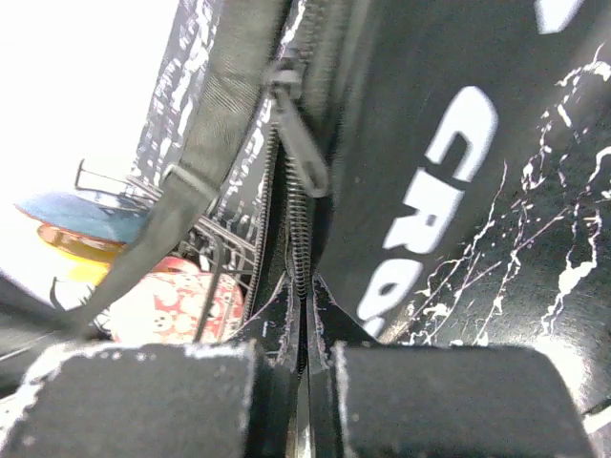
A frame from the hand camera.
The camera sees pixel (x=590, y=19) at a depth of 11 inches.
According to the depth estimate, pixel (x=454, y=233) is 12 inches from the camera.
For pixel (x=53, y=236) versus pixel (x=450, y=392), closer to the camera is pixel (x=450, y=392).
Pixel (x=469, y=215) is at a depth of 12 inches.
